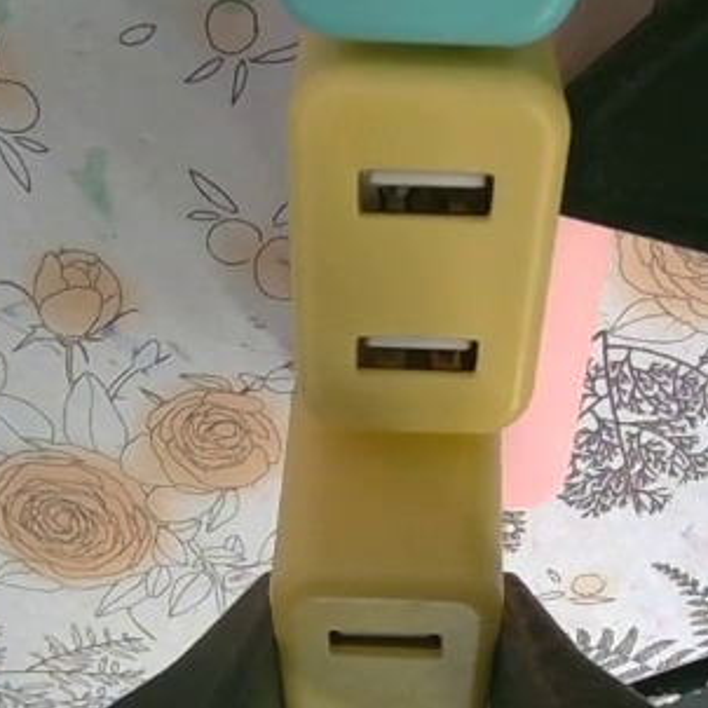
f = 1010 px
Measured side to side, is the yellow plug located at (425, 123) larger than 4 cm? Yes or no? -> No.
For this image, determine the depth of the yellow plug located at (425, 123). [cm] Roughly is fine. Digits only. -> 9
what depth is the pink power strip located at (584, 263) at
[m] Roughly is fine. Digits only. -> 0.15
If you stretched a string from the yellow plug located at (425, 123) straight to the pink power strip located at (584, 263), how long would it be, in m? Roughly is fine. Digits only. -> 0.07
